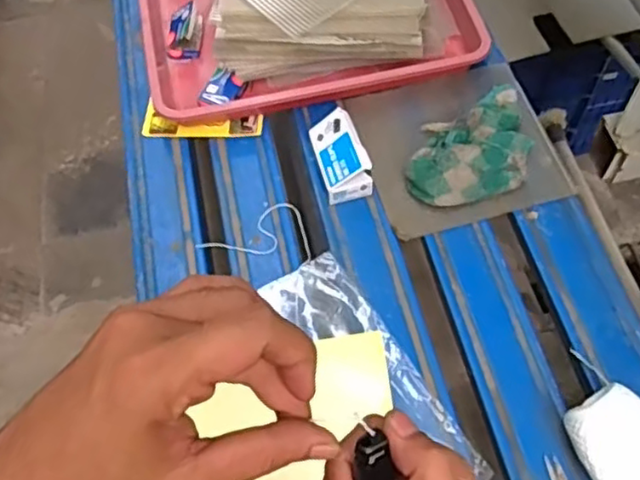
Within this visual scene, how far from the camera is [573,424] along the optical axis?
56.7 cm

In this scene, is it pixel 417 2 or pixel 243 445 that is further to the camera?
pixel 417 2

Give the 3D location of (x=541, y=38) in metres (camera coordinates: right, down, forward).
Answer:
(0.453, -0.413, 1.288)

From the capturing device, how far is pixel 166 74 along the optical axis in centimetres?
82.4

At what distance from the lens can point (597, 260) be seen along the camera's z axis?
68.2 cm

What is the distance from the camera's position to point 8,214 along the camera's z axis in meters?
1.719

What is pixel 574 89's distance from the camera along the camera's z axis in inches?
58.56

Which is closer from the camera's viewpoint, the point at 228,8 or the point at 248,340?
the point at 248,340

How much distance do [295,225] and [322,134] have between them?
107 mm

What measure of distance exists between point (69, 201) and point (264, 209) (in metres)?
1.187

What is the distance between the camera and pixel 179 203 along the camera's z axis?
29.10 inches

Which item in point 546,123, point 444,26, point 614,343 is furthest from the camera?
point 546,123

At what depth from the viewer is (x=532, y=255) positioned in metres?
0.691

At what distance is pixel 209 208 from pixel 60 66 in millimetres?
1401

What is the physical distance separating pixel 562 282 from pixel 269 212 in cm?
32.1

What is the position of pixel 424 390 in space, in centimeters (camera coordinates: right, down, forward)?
(9.9, 14.0, 62.2)

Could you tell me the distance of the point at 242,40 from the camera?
769 millimetres

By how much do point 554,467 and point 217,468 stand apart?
1.399ft

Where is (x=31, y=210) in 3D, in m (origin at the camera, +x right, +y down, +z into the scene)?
(-0.760, -0.082, 1.728)

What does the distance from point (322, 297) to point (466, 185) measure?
0.195 metres

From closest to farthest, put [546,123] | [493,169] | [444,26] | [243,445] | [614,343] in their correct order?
[243,445], [614,343], [493,169], [444,26], [546,123]

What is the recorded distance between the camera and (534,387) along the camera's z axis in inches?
24.40

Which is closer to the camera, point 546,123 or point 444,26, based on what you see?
point 444,26
